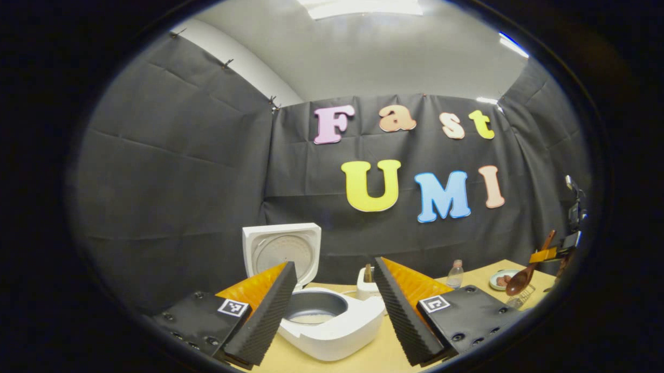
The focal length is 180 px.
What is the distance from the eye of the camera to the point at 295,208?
1060 mm

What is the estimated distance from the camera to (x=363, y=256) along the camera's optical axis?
2.994ft

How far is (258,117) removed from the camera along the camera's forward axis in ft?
3.719

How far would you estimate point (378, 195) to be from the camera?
0.962 metres

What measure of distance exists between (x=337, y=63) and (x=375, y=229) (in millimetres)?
2605

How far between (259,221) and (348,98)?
1.234 metres

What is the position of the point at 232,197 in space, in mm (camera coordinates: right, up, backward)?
(-574, -72, -877)

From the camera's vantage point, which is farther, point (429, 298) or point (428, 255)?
point (428, 255)

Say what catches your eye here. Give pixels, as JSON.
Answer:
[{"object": "rice cooker", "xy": [329, 324]}, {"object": "spoon", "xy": [521, 280]}]

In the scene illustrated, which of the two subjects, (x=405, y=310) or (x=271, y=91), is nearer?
(x=405, y=310)

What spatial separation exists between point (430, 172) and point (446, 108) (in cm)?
65.5

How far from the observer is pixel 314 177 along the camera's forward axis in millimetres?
1087

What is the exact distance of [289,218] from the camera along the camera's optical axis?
1.054 metres

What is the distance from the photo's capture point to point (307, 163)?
44.30 inches

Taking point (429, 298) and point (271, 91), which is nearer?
point (429, 298)

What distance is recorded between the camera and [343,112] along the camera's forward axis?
117.3 cm

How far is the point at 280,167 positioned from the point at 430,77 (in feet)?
8.893

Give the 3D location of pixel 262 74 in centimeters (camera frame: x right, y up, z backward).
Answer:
(-102.8, 189.2, -187.5)
